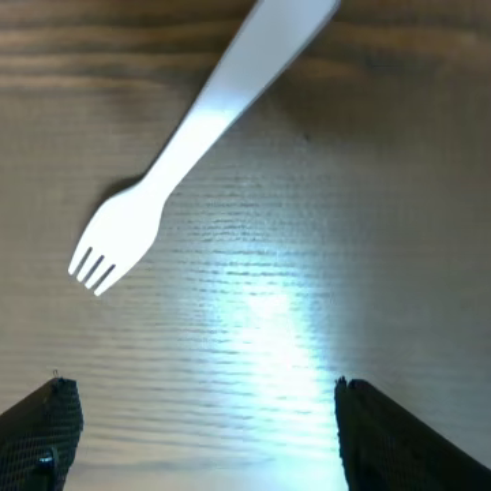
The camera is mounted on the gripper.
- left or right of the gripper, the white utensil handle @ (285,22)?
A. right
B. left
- A. right
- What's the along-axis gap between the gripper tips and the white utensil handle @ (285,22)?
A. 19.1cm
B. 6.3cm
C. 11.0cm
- C. 11.0cm
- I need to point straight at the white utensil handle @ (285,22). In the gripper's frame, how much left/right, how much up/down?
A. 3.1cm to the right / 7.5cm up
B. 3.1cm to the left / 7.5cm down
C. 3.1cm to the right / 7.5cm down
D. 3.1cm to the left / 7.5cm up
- A. 3.1cm to the right / 7.5cm up
